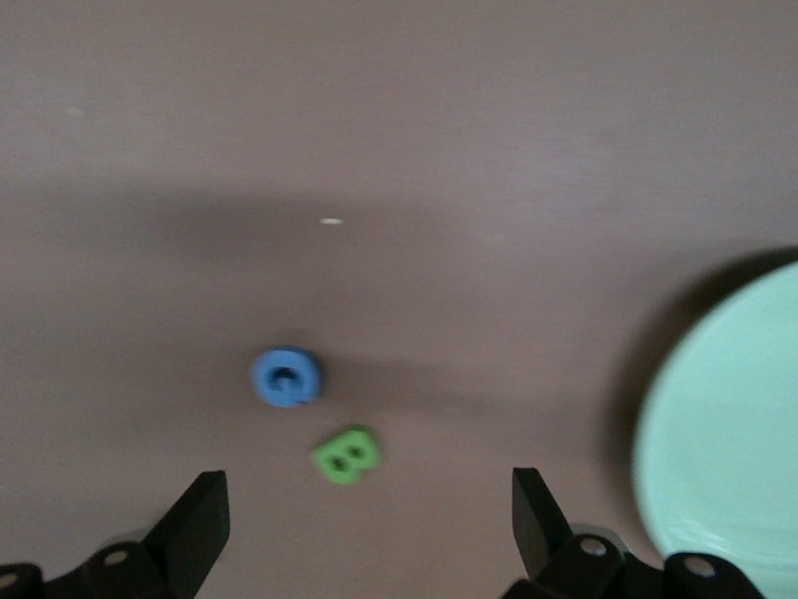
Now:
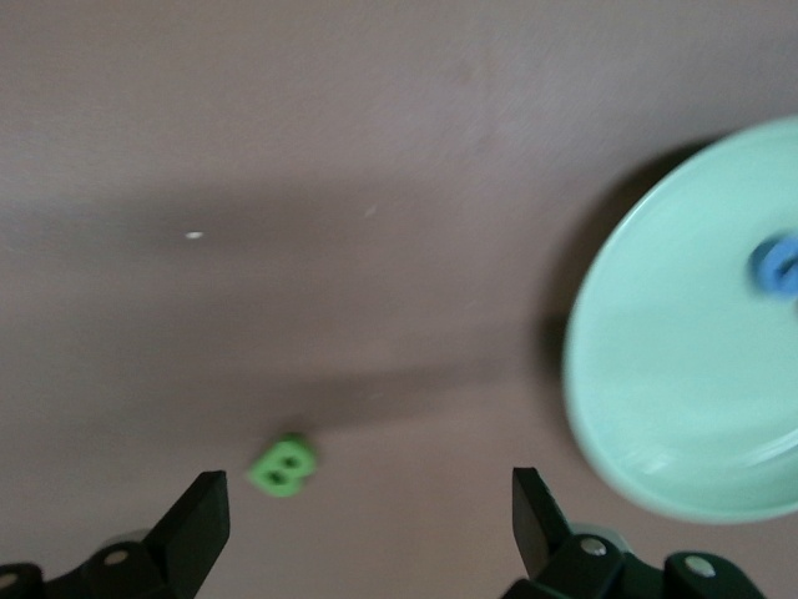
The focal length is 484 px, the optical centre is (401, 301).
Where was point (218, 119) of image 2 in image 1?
[384, 126]
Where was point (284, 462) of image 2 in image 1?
[351, 451]
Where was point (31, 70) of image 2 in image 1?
[238, 50]
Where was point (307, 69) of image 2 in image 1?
[473, 102]
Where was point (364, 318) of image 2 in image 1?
[461, 334]
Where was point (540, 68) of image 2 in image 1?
[678, 148]
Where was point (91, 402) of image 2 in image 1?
[191, 351]
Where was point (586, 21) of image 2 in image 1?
[729, 118]
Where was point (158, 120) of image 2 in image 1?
[332, 115]
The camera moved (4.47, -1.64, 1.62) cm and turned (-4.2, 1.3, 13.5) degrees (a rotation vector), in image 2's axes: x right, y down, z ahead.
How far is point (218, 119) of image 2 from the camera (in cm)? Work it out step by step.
Match in image 1: (384, 126)
Lens distortion: small
Without the rotation = (384, 126) rotated by (4.2, -1.3, -13.5) degrees = (326, 95)
Shift in x = 326 - 218 = 108 px
Pixels from centre = 326 - 401 = -75 px
Depth = (focal length * move right - pixels from centre * move ahead) / shift = (484 * 4.47 - (-75) * 1.62) / 108 = (2163.48 - (-121.5)) / 108 = 2284.98 / 108 = 21.2 cm
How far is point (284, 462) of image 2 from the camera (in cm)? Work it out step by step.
Match in image 1: (351, 451)
Lens distortion: small
Without the rotation = (351, 451) rotated by (4.2, -1.3, -13.5) degrees = (373, 422)
Shift in x = 373 - 284 = 89 px
Pixels from centre = 373 - 401 = -28 px
Depth = (focal length * move right - pixels from centre * move ahead) / shift = (484 * 4.47 - (-28) * 1.62) / 89 = (2163.48 - (-45.36)) / 89 = 2208.84 / 89 = 24.8 cm
